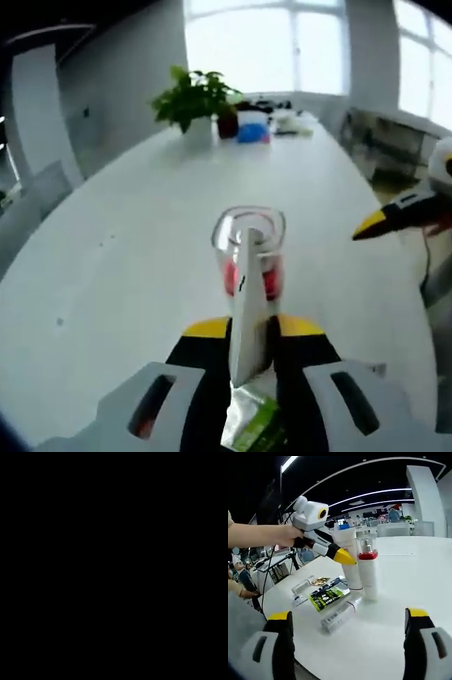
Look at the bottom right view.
Give me the range from the camera to the red-banded bottle at (368, 572).
It's about 0.207 m away.

Is the white tube at (352, 575) or is the green packet at (324, 596) the farther one from the camera?
The green packet, it's more distant.

Distance of the spot at pixel (337, 587) from the lens?
0.338 m.

Order the spot at pixel (381, 513) and the spot at pixel (375, 577) by distance to the camera: which is closest?
Looks like the spot at pixel (375, 577).

